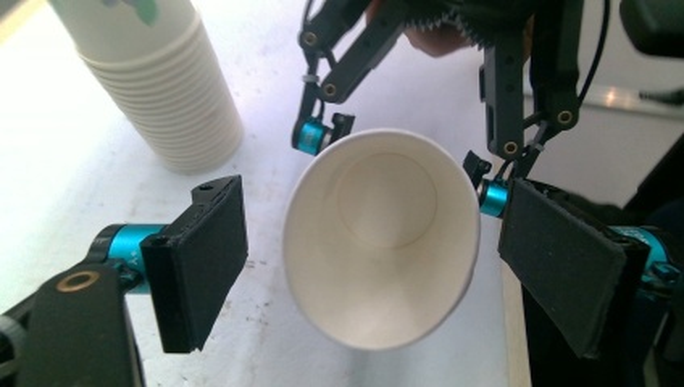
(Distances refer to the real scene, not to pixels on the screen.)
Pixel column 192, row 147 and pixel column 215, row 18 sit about 21.5 cm from each other.
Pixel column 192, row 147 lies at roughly 25.1 cm from the camera.
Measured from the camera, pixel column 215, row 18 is 38.8 cm away.
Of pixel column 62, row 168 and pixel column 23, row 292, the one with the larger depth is pixel column 62, row 168.
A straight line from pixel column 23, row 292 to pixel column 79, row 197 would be 7.4 cm long.
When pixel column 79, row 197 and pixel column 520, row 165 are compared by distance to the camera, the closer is pixel column 520, row 165.
